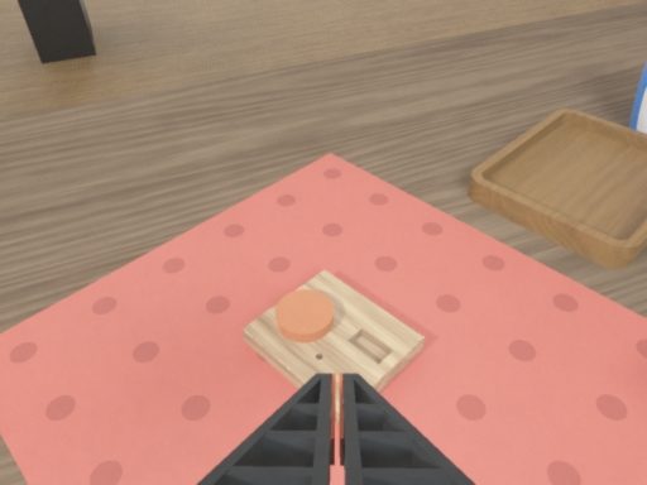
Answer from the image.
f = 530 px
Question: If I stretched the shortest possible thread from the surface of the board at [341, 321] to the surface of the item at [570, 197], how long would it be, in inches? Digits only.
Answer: 6.1

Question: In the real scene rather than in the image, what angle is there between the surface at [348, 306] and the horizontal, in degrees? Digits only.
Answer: 0

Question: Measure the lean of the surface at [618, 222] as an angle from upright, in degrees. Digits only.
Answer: 90

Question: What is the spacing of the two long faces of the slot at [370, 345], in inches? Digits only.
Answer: 0.5

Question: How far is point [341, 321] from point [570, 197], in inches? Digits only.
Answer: 9.4

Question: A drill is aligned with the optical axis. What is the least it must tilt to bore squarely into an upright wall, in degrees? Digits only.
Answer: 42

